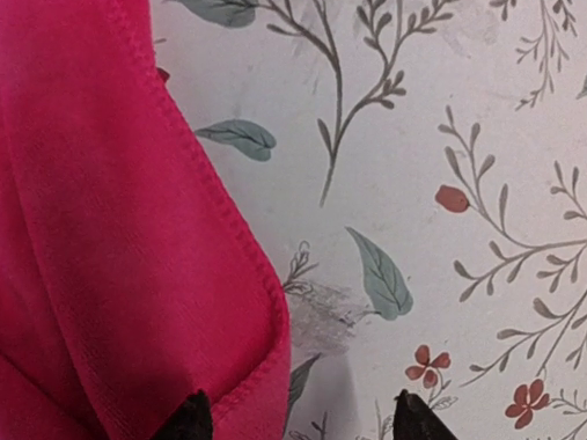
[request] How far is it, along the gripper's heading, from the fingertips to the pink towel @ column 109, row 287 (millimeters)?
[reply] 21 mm
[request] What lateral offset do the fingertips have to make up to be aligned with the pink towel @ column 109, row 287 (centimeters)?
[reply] left 6 cm
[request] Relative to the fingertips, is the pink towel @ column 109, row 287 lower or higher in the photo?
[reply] higher
